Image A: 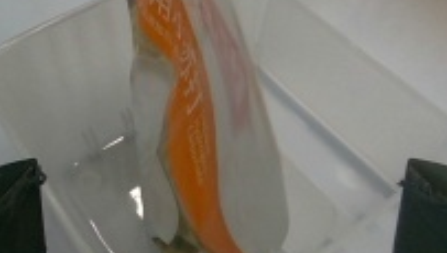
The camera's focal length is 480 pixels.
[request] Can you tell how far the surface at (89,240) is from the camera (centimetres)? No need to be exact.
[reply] 24 centimeters
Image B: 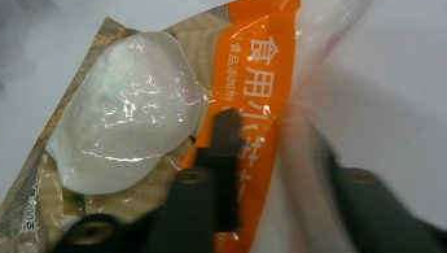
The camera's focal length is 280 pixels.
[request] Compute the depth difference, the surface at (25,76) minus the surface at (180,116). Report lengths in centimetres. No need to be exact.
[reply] 11 centimeters
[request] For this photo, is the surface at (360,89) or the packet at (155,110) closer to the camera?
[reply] the packet at (155,110)
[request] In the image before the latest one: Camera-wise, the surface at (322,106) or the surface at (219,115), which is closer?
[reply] the surface at (219,115)
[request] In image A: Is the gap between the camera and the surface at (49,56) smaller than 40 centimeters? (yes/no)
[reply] yes
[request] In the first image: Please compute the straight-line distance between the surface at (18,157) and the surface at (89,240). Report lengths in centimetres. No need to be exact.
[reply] 7 centimeters
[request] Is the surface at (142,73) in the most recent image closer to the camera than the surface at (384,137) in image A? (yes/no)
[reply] yes
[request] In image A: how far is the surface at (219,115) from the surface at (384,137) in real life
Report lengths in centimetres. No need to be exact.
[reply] 17 centimeters
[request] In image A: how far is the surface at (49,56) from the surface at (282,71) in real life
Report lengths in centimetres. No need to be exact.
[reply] 15 centimeters
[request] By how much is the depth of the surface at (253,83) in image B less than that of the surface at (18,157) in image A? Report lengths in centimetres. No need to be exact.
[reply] 16 centimeters
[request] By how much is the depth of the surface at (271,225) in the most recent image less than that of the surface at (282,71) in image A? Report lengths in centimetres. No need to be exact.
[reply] 21 centimeters
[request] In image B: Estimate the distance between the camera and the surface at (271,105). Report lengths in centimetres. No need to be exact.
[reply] 10 centimeters
